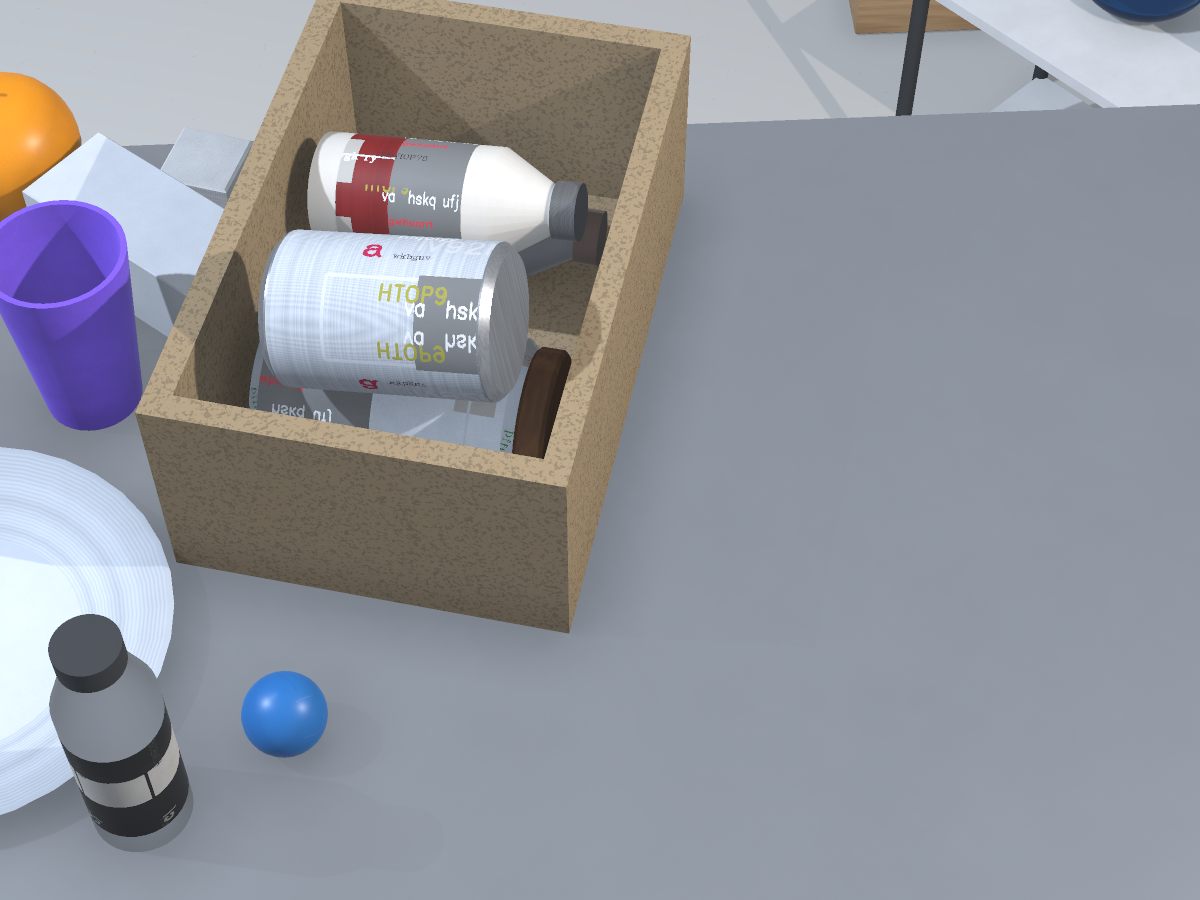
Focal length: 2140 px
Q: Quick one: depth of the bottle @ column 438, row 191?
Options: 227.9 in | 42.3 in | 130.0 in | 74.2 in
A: 42.3 in
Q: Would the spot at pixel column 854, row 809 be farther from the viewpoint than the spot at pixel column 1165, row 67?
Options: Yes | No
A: No
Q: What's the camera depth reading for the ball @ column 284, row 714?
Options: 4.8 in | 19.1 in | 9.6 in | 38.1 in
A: 38.1 in
